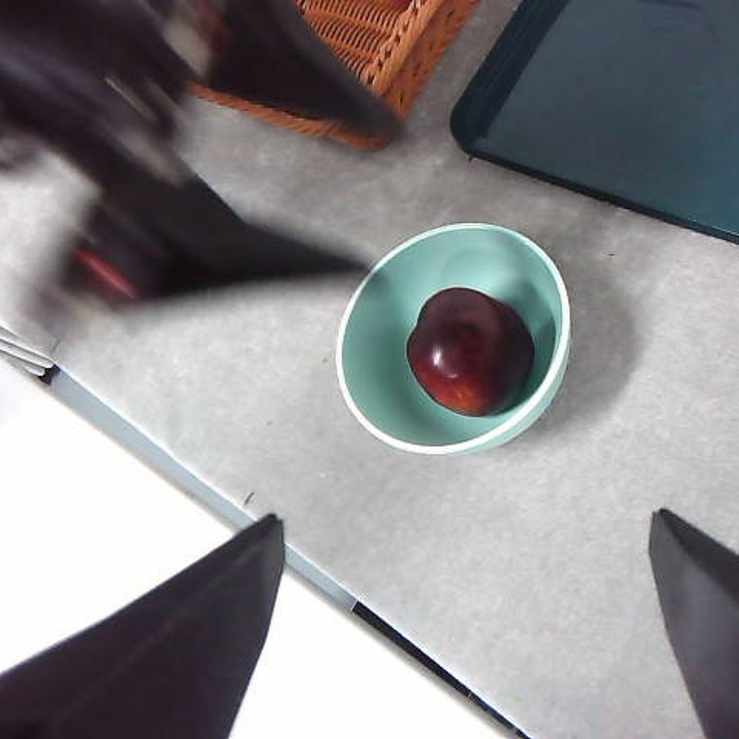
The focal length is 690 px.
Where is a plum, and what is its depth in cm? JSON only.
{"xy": [471, 350], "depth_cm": 31.9}
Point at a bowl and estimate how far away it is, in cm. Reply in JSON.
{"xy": [376, 331], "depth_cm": 37.9}
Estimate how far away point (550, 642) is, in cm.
31.9
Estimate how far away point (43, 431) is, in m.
0.484
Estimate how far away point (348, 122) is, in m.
0.248
